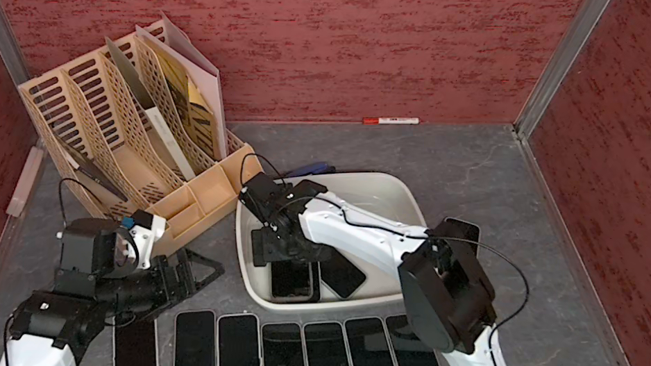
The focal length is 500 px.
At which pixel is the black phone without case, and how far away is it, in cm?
(338, 276), 97.1 cm
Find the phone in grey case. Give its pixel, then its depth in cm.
(368, 365), 84.5 cm
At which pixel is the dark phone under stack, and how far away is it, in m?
(299, 279), 0.941 m
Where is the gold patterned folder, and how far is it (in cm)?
(199, 73), 90.2 cm
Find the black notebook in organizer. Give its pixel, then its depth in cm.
(89, 165), 112.4 cm
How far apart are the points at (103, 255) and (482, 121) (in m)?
1.014
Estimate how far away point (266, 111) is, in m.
1.249
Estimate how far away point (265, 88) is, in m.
1.192
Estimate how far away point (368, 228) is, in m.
0.627
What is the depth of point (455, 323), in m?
0.569
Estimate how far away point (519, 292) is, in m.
0.960
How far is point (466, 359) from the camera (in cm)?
58.6
